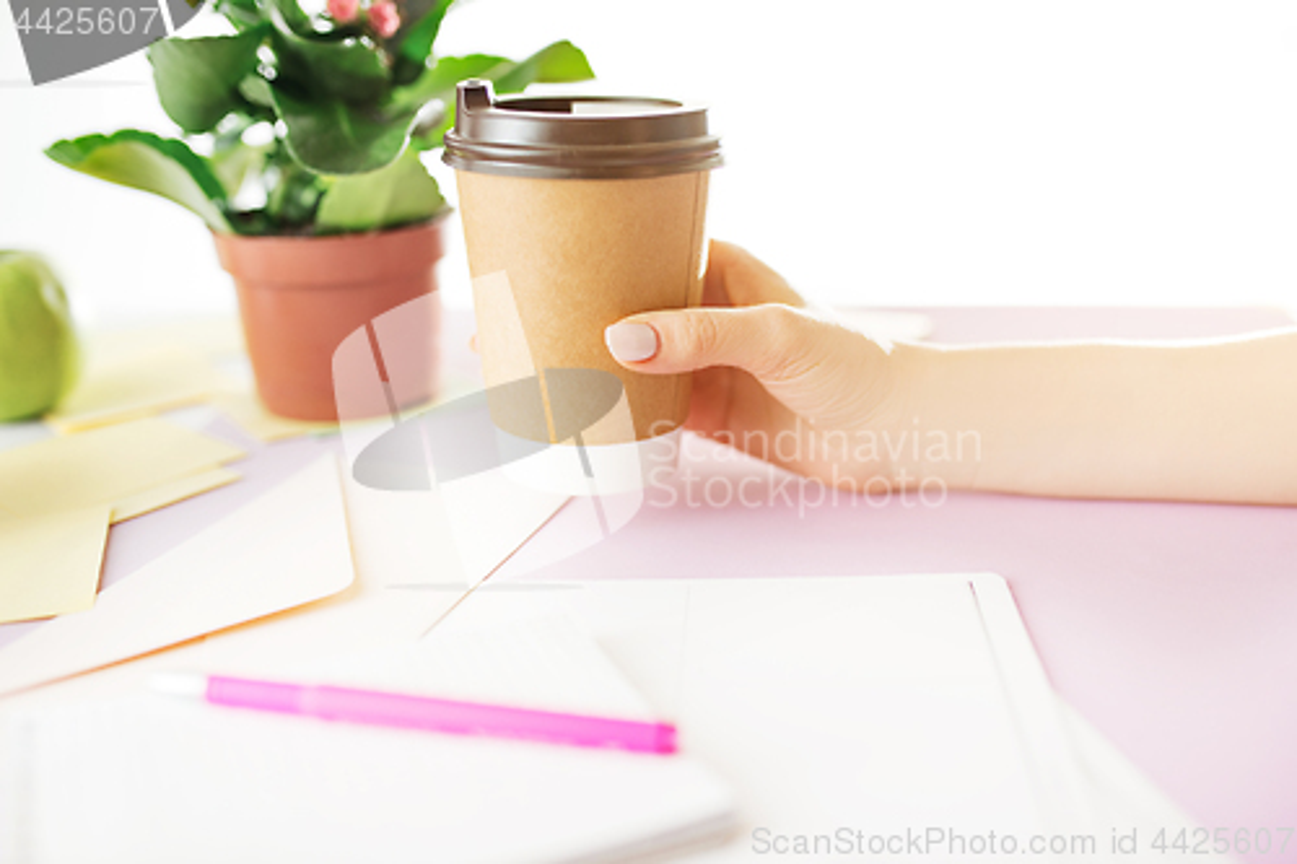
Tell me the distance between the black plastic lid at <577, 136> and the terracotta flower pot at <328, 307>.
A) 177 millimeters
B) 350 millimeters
A
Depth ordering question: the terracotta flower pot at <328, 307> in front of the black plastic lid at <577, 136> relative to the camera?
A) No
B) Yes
A
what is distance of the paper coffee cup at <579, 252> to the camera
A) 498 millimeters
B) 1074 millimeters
A
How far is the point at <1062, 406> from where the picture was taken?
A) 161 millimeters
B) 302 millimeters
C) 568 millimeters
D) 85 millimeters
C
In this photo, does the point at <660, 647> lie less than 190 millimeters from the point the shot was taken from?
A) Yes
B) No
B
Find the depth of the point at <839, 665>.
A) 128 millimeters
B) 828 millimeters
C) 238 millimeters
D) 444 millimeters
D
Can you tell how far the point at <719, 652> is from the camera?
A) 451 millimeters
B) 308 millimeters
A
